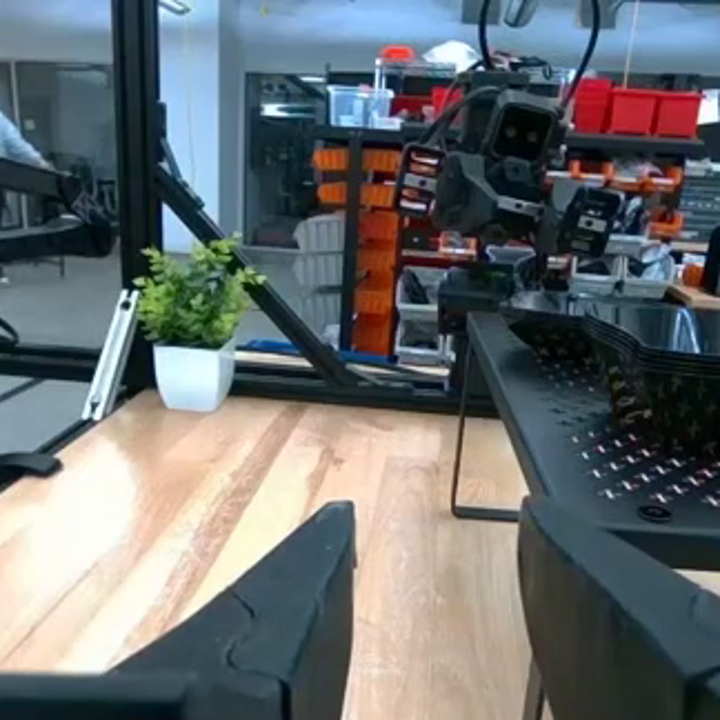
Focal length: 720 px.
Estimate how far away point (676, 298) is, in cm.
222.0
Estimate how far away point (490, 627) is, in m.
0.407
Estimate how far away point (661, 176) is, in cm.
209.3
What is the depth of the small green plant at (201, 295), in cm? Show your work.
Actual size ≈ 10.4 cm
Opposite edges: (201, 243), (201, 347)
Size in the image = 347 - 243 = 104 px
Distance = focal length * actual size / size in the image = 720 * 10.4 / 104 = 72.0 cm
